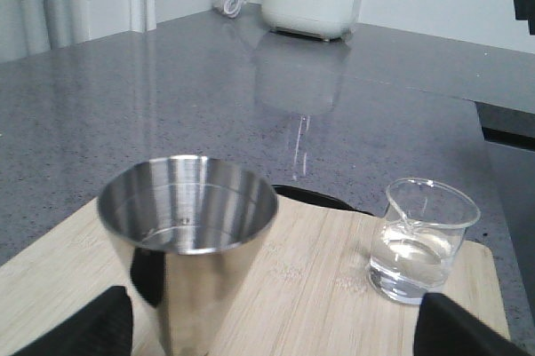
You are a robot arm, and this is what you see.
Q1. How far does the TCP still need to travel forward to reach the level of the jigger?
A1. 0.034 meters

Q2. Identify whether the end effector should move up or down in the wrist image to point at the jigger.
A2. Up

Q3. Looking at the gripper, is the jigger off to its left or its right?
A3. Left

